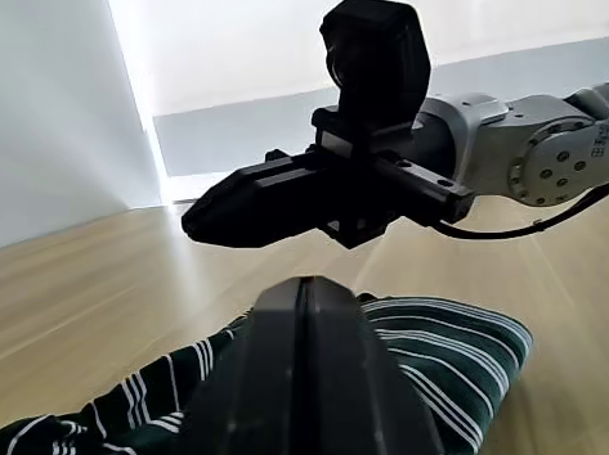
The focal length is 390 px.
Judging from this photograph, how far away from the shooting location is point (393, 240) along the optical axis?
452 millimetres

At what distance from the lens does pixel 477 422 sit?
15.7 cm

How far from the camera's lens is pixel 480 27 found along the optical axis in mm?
707

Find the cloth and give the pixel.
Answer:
[464, 351]

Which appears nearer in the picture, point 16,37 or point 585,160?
point 585,160

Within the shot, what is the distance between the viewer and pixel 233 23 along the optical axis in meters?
0.84

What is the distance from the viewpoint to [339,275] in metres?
0.38

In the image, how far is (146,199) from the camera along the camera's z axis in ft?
3.06

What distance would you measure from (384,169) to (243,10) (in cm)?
79.1

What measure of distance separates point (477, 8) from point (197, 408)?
2.708 ft

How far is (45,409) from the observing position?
0.23 metres

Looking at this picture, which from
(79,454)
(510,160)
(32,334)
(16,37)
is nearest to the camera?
(79,454)

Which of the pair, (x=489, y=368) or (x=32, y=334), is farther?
(x=32, y=334)

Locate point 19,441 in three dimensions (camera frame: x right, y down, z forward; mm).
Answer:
(-129, 97, 171)

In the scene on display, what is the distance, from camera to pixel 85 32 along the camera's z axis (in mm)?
812

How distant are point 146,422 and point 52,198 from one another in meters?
0.71

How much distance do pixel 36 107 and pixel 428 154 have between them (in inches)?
30.74

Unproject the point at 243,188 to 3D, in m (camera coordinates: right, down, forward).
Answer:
(-0.026, -0.017, 0.170)
